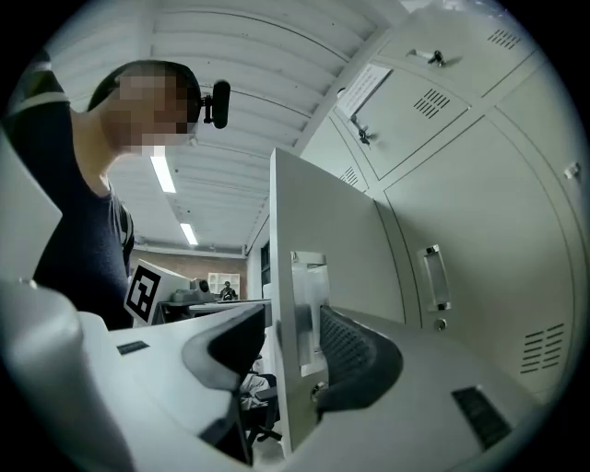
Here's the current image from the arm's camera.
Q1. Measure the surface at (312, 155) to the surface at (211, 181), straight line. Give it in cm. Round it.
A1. 204 centimeters.

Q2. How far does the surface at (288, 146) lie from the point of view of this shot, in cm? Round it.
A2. 161 centimeters.

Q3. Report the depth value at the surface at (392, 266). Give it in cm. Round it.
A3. 23 centimeters.

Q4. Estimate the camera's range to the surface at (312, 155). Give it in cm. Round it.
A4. 57 centimeters.

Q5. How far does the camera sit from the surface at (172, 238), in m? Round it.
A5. 3.36 meters.

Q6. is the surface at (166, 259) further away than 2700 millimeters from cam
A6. Yes.

